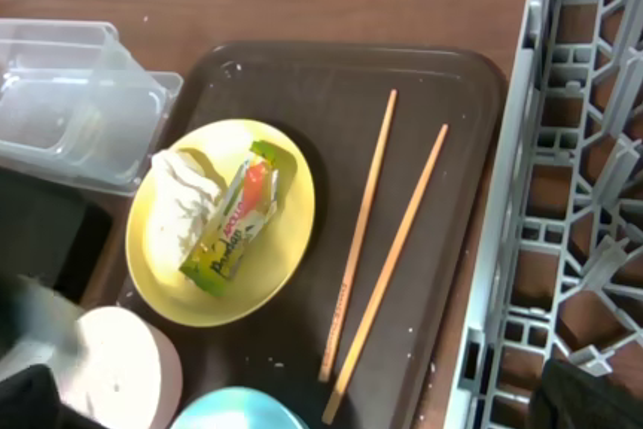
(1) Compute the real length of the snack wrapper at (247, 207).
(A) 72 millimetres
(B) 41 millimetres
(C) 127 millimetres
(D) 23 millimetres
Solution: (C) 127 millimetres
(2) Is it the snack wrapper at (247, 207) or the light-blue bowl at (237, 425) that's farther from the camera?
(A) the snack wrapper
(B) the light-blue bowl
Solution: (A) the snack wrapper
